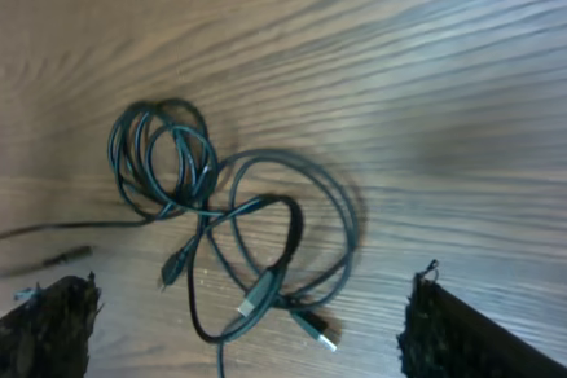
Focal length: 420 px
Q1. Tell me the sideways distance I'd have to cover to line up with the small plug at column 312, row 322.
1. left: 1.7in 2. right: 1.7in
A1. 2. right: 1.7in

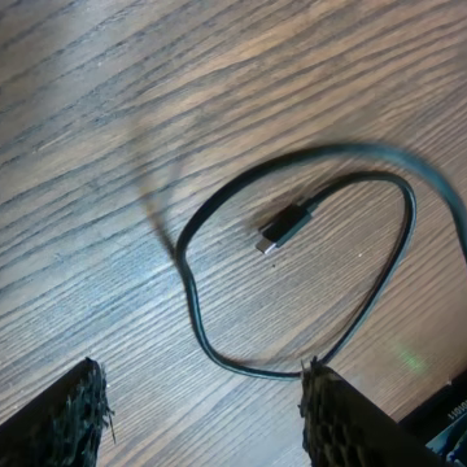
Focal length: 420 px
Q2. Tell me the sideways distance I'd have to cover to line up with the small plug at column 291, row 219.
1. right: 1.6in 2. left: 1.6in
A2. 1. right: 1.6in

